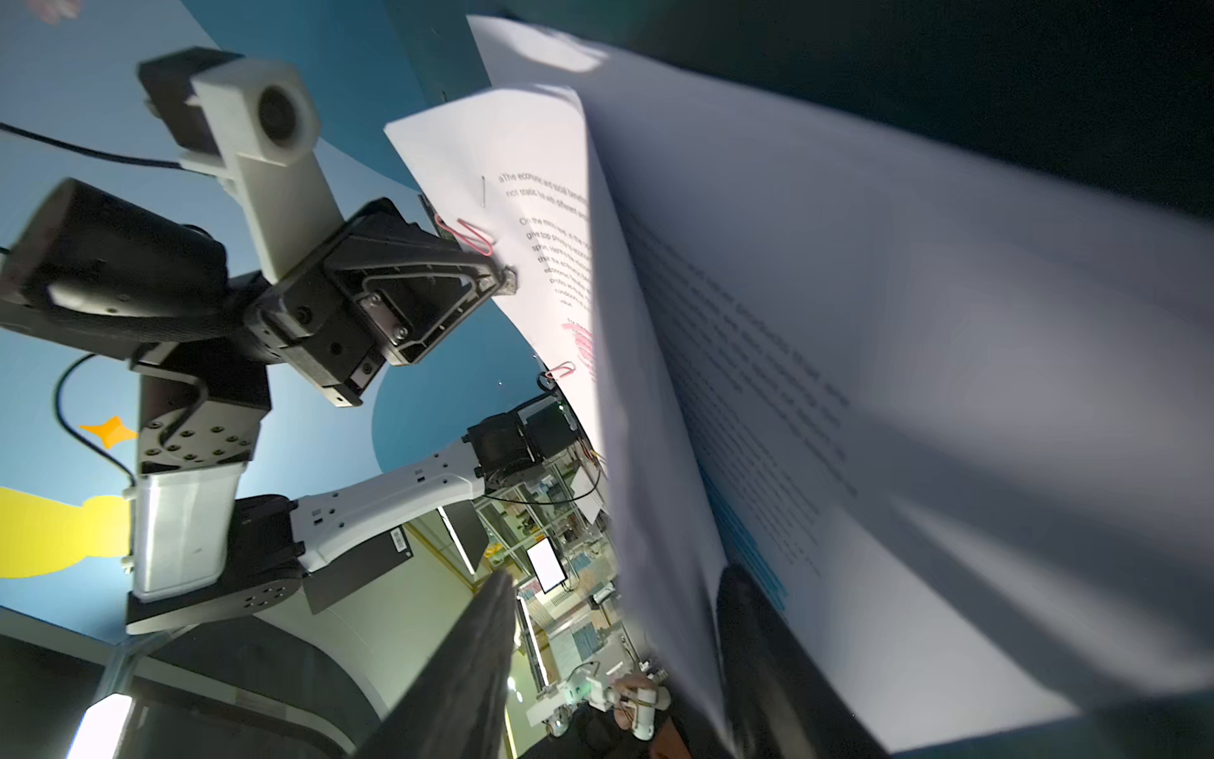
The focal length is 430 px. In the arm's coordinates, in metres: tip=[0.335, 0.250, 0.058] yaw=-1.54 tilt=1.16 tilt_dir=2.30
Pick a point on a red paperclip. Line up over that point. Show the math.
Red paperclip: pixel (466, 240)
Where the gripper would land: (673, 555)
Gap right in the picture ≈ -0.165 m
Gap up in the picture ≈ -0.059 m (measured parallel to the ground, though from here the point appears above the landing spot)
Picture right, in the arm's axes = (cos(yaw), sin(yaw)) = (cos(-1.54), sin(-1.54)) = (0.031, -1.000)
Picture up, in the arm's axes = (-sin(yaw), cos(yaw)) = (1.000, 0.031)
Move = gap right × picture right + gap up × picture up = -0.165 × (0.031, -1.000) + (-0.059) × (1.000, 0.031) = (-0.064, 0.163) m
Goal = tip + move = (0.335, 0.250) + (-0.064, 0.163) = (0.271, 0.413) m
Length of the move = √((-0.064)² + 0.163²) = 0.175 m
Already lined up (within 0.02 m)? 0.175 ≥ 0.02, so no
